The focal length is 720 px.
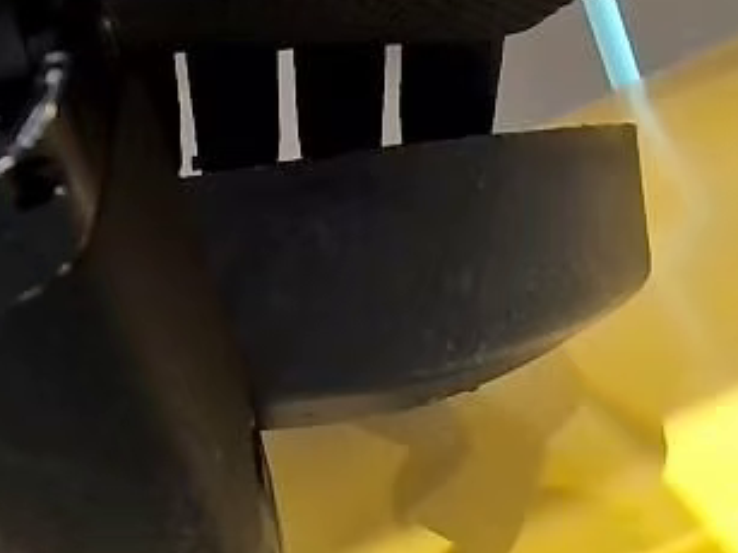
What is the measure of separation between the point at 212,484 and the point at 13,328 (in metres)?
0.026

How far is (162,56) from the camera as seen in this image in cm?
6.6

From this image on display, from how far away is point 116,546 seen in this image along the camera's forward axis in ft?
0.218

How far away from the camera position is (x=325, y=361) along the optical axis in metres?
0.080

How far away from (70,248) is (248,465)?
3.3 cm

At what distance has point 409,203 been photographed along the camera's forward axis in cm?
8.1

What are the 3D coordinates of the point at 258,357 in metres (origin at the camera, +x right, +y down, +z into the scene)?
(-0.012, 0.009, 0.078)

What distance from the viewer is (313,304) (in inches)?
3.11

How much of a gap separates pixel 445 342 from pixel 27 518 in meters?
0.047

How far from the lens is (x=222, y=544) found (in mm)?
72

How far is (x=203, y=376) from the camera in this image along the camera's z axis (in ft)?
0.224

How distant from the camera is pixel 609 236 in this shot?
9.9cm

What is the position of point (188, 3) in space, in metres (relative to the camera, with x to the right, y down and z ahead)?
(-0.016, -0.024, 0.062)

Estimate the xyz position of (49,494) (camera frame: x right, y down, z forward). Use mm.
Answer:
(-28, 19, 62)

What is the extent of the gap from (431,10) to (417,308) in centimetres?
3.2

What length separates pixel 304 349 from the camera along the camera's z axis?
79 millimetres

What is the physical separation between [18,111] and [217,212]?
2.6 centimetres
